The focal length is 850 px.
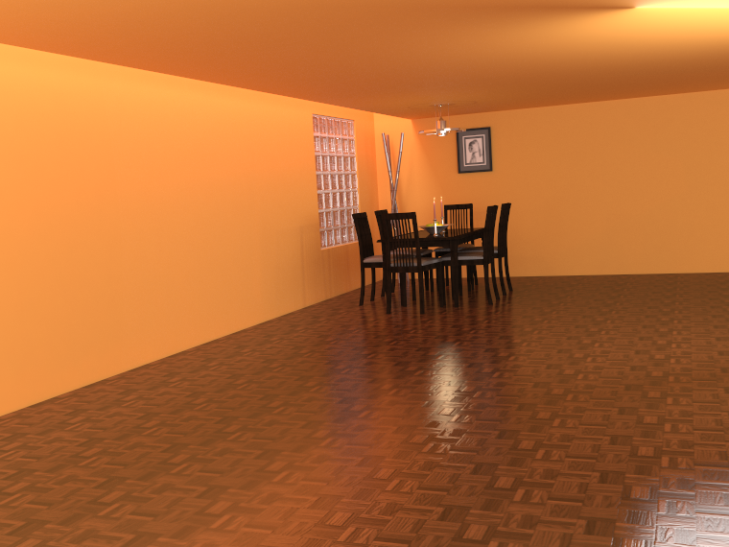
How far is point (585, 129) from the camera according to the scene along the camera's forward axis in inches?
336

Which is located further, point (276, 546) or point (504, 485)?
point (504, 485)

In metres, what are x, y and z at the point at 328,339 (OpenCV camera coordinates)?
(-0.25, 0.45, 5.78)

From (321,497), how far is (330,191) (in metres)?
5.59

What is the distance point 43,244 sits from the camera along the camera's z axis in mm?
4415

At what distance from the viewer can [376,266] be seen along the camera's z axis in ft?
23.9

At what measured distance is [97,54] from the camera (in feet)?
13.2

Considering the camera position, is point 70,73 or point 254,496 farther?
point 70,73

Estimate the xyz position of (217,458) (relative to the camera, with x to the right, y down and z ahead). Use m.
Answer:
(-0.57, 0.71, 3.25)

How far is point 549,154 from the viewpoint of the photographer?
28.5ft

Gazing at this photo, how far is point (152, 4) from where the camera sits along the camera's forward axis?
3.10 meters

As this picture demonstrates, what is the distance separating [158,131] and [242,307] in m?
1.58

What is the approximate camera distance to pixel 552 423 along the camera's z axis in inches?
137

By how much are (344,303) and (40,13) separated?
4.74m

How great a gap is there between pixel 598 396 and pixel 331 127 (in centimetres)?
495

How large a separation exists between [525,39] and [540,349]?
1.76m

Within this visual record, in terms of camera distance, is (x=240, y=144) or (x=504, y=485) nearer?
(x=504, y=485)

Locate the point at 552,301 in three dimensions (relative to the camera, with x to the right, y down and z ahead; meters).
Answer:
(1.52, 0.23, 6.94)

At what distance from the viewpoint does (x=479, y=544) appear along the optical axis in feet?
7.70

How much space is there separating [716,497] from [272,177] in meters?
4.93

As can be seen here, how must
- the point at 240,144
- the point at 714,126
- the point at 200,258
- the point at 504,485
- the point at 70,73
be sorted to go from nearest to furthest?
the point at 504,485 < the point at 70,73 < the point at 200,258 < the point at 240,144 < the point at 714,126

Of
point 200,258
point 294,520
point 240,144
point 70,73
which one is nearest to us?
point 294,520

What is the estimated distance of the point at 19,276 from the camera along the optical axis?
4.24m
